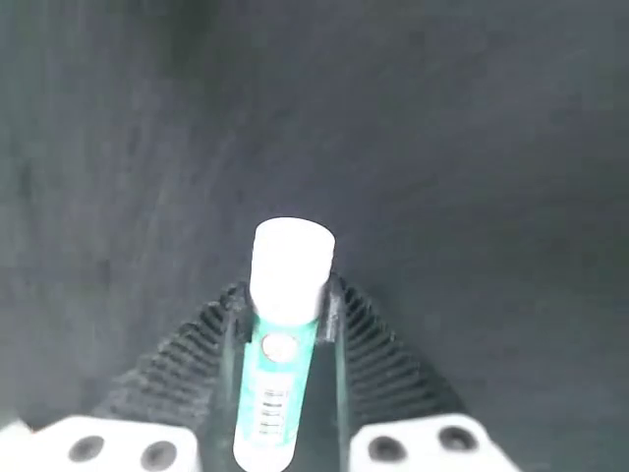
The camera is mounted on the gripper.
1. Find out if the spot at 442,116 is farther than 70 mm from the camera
yes
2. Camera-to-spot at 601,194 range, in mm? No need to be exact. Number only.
160
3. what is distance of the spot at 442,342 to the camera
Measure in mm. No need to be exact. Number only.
184
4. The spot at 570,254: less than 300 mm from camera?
yes
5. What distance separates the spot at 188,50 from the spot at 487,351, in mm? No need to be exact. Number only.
165
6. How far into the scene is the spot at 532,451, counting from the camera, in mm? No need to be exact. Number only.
192
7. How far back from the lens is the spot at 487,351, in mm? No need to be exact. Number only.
183
